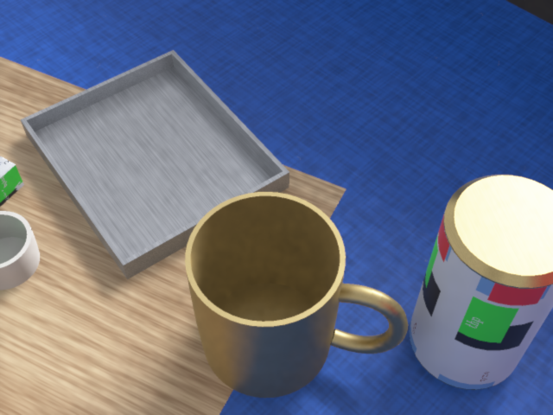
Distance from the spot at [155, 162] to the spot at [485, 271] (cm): 27
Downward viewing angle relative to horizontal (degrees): 53
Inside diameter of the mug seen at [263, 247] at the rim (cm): 8
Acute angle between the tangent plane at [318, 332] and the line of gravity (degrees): 1
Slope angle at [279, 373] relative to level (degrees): 88
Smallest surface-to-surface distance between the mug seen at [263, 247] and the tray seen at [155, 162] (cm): 5
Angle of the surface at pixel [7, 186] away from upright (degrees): 0
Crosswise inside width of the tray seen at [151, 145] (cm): 12
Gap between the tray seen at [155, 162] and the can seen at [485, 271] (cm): 12
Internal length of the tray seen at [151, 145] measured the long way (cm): 15
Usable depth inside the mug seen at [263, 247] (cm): 9
